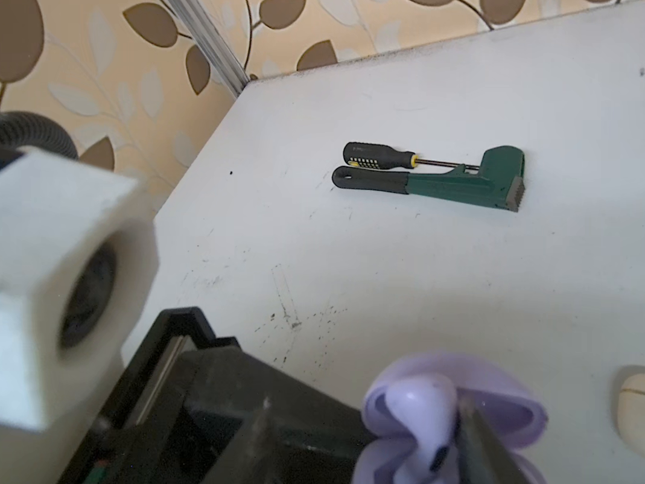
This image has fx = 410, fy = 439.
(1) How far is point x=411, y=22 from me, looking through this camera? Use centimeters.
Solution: 59.9 cm
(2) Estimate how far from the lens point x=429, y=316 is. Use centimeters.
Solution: 34.5 cm
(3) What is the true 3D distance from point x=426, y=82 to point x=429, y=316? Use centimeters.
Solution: 33.3 cm
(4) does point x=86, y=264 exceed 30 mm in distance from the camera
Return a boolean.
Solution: True
